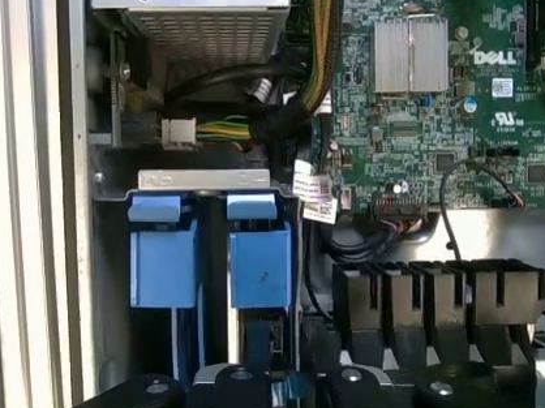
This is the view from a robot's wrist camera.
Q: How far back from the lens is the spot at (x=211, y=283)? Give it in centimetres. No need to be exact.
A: 21 cm
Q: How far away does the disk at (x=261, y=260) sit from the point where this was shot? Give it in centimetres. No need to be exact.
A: 18 cm
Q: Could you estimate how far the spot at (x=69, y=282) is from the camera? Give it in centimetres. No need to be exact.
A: 16 cm
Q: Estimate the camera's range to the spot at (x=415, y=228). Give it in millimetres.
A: 329 mm
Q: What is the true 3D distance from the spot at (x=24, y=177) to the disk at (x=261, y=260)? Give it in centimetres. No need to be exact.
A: 22 cm
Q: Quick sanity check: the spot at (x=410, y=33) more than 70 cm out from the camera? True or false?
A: false
